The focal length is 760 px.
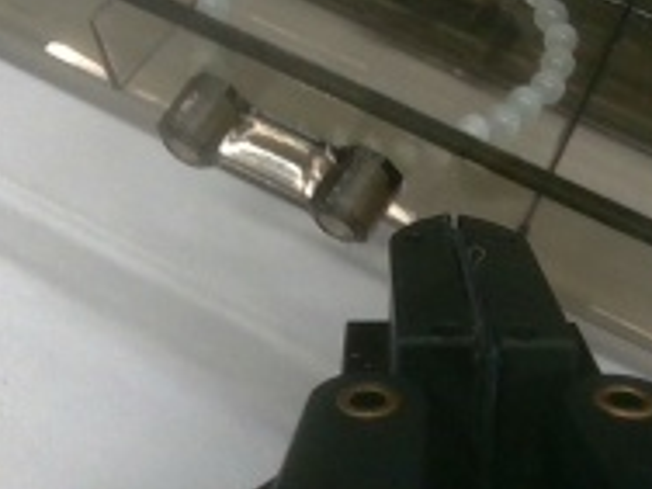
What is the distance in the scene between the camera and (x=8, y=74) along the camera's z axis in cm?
17.4

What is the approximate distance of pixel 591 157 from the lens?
17.0 cm

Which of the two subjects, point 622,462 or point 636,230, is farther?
point 636,230

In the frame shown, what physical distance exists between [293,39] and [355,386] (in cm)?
12.5

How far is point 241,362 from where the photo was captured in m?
0.144

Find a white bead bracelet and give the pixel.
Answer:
(407,5)

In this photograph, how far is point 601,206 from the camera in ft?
0.307

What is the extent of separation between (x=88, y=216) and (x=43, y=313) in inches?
0.88

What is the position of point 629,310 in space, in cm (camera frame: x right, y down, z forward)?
(4.0, 0.9, 9.8)

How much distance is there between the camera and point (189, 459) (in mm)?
135

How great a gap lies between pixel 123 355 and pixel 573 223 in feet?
0.304

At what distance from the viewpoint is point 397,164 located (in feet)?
0.345

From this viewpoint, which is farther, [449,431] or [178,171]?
[178,171]

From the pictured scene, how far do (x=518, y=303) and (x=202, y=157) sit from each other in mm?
51

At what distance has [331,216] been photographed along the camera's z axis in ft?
0.339

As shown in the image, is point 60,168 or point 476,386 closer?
point 476,386

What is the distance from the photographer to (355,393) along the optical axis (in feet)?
0.241

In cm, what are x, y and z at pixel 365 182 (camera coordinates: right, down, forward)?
(0.6, -0.9, 10.3)
